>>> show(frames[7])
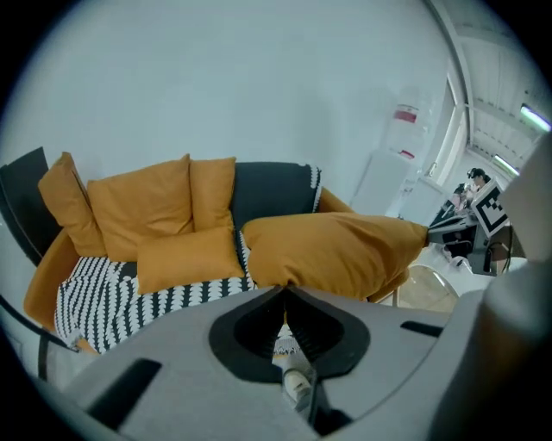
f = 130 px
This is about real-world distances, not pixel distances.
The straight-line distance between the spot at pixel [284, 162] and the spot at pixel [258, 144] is 0.151 m.
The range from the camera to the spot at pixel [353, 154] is 0.704 m.
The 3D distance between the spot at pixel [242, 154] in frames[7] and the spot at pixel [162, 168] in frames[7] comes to 0.336 m.
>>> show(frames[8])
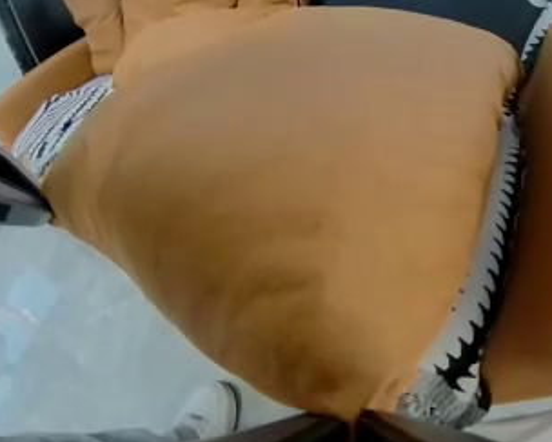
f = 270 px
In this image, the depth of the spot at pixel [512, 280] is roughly 0.165 m.
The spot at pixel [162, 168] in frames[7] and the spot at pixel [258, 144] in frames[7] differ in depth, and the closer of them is the spot at pixel [162, 168] in frames[7].
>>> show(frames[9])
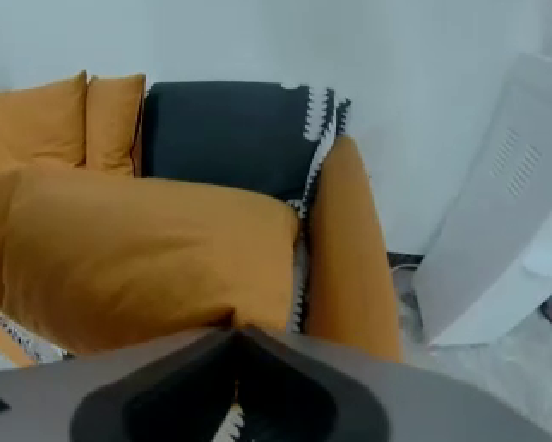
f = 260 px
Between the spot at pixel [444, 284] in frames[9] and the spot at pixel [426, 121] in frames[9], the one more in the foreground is the spot at pixel [426, 121] in frames[9].
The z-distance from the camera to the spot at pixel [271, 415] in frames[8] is 0.431 m.
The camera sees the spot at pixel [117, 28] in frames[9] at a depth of 0.504 m.
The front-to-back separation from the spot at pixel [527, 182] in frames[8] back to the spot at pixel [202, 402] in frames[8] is 0.252 m.
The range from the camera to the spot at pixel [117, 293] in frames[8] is 0.775 m.
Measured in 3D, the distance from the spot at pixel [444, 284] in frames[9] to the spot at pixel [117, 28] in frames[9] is 1.165 m.
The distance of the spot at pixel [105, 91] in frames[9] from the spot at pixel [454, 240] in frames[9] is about 0.998 m.
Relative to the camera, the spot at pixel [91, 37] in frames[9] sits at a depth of 0.517 m.
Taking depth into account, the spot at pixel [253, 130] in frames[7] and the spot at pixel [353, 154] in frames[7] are 0.610 m apart.
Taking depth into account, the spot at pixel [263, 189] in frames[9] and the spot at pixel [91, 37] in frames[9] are 0.670 m apart.
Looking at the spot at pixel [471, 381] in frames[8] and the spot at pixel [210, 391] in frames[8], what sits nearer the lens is the spot at pixel [471, 381] in frames[8].
